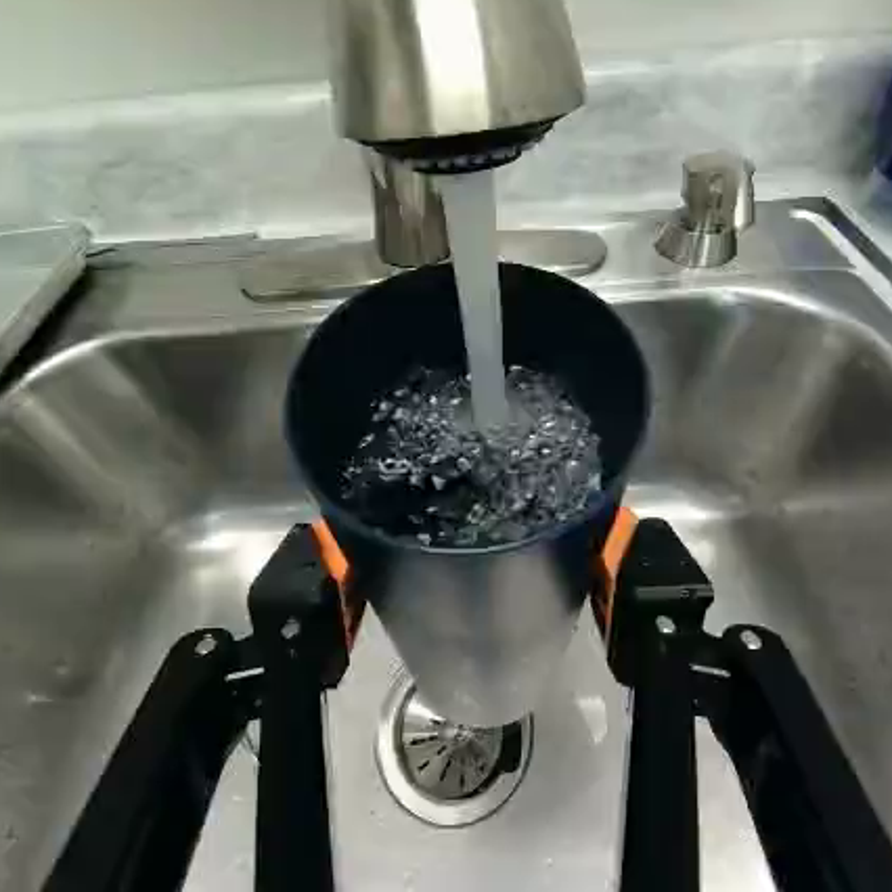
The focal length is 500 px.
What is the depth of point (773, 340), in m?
0.32
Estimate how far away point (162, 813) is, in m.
0.09
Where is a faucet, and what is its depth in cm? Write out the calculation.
Pixel: (698, 237)
Edge pixels: (685, 202), (751, 225)
Size in the image = sqrt((751 - 685)^2 + (225 - 202)^2) = 70 px
Physical size ≈ 4.4 cm
Distance from the camera = focal length * physical size / size in the image = 500 * 4.4 / 70 = 31.4 cm
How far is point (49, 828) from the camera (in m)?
0.31
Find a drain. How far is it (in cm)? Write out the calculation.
Pixel: (451, 771)
Edge pixels: (377, 735), (518, 783)
Size in the image = sqrt((518 - 377)^2 + (783 - 735)^2) = 149 px
Physical size ≈ 10.4 cm
Distance from the camera = focal length * physical size / size in the image = 500 * 10.4 / 149 = 34.9 cm
